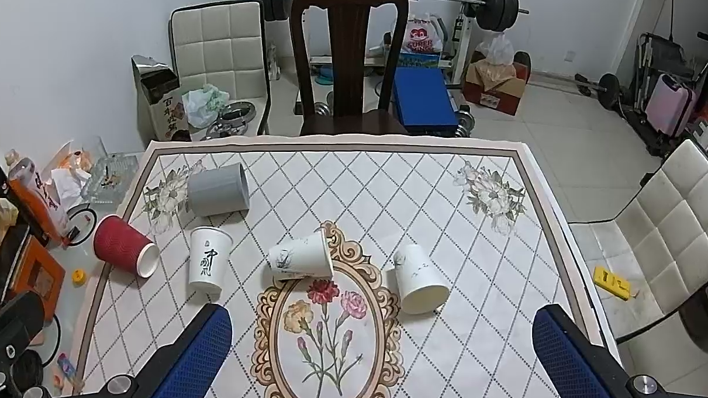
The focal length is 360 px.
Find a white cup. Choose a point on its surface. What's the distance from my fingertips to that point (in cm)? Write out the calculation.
Where the fingertips would meet: at (384, 303), depth: about 12.9 cm
White cup: at (421, 285), depth: about 48.5 cm
Ahead = object depth - fingertip depth = 48.5 - 12.9 = 35.6 cm
Right of the fingertips: about 5.4 cm
Down from the fingertips: about 7.6 cm
Straight-line distance = sqrt(ahead^2 + right^2 + down^2) = sqrt(35.6^2 + 5.4^2 + 7.6^2) = 36.8 cm
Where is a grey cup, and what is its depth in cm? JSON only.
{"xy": [220, 190], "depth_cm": 57.1}
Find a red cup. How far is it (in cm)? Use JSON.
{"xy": [120, 245], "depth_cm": 47.5}
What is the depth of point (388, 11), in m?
2.082
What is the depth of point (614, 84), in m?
2.385
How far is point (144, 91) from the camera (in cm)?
97.7
